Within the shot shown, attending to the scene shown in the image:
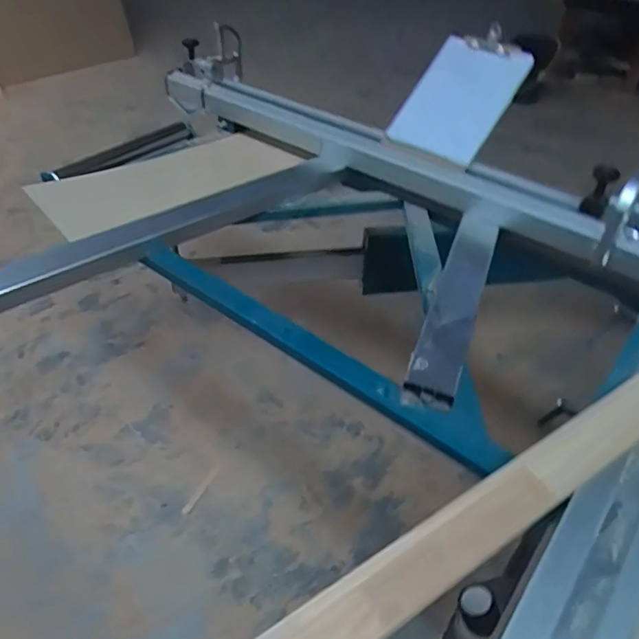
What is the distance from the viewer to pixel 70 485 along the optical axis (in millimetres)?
1569

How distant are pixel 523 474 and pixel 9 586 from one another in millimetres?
1478

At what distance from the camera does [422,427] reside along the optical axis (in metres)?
0.83

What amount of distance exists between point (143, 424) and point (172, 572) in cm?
47.2

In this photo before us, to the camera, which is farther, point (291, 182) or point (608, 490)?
point (291, 182)

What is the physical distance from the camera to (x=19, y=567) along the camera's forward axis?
1500mm

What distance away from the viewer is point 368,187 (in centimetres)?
127.6

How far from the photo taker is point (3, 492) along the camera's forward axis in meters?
1.60

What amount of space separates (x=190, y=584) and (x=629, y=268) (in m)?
1.25

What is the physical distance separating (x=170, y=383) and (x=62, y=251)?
89.9cm

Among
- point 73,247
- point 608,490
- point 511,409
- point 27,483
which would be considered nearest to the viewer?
point 608,490

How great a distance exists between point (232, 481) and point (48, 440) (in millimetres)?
587

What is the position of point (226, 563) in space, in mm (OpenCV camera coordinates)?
(-250, 657, 1447)

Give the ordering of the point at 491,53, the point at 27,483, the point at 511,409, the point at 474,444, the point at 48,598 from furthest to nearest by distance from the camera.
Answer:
the point at 511,409 → the point at 27,483 → the point at 48,598 → the point at 491,53 → the point at 474,444

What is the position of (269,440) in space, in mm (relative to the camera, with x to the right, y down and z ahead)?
(-156, 381, 1689)

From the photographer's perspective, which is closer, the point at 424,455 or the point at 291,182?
the point at 291,182

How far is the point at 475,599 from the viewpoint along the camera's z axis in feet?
2.55

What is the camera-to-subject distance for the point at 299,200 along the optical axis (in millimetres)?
1219

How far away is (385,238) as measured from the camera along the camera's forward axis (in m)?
1.65

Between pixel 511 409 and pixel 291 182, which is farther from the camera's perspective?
pixel 511 409

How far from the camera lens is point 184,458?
1626mm

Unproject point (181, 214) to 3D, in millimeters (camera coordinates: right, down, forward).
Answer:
(-279, -211, 1083)

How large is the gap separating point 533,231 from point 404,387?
50.3 centimetres
